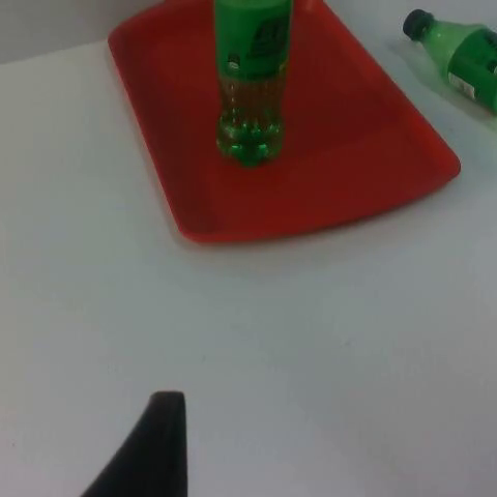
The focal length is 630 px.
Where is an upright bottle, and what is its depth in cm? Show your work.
Location: (251, 93)
Endpoints: (218, 83), (285, 83)
Apparent size = 285 - 218 = 67 px
Real size ≈ 5.5 cm
Depth = focal length · real size / apparent size = 630 · 5.5 / 67 = 51.7 cm
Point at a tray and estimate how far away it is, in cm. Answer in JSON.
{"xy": [344, 155], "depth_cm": 58.9}
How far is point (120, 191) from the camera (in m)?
0.58
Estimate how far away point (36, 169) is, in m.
0.60
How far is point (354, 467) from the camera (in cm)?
40.6
